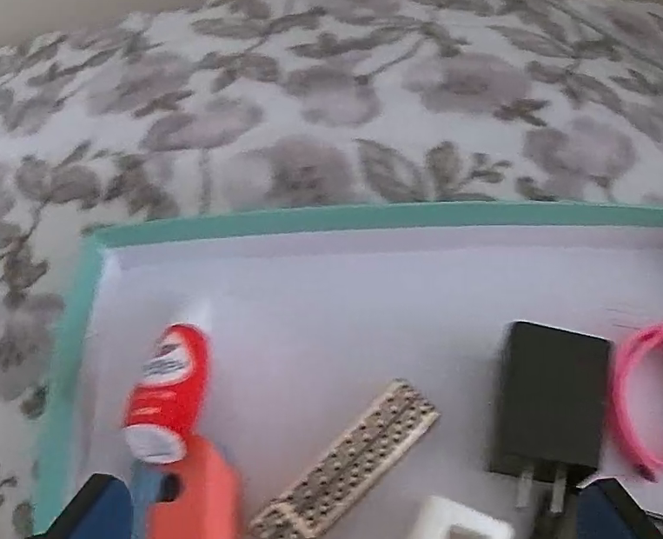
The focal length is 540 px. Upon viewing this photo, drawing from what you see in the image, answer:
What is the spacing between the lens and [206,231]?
23.2 centimetres

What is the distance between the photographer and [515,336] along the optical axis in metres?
0.188

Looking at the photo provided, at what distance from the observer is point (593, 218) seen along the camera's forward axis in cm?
22.2

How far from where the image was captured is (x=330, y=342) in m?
0.224

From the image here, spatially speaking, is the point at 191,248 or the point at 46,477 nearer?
the point at 46,477

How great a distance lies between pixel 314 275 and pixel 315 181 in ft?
0.188

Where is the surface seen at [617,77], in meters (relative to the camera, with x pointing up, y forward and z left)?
(0.135, 0.310, -0.191)

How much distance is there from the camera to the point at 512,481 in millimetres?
187

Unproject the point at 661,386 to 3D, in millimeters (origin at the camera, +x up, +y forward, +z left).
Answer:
(-48, 199, -145)

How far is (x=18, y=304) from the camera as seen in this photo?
0.827 feet

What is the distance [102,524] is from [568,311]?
0.669 ft

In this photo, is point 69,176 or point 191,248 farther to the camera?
point 69,176

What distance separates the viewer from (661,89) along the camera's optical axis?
30.5 cm

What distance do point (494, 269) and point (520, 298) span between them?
0.059 feet

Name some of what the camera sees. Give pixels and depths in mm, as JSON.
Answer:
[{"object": "tray", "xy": [393, 219], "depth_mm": 228}]

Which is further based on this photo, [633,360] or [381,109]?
[381,109]

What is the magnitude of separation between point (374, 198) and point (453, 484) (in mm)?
142

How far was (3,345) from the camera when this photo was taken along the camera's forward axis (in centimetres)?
24.1
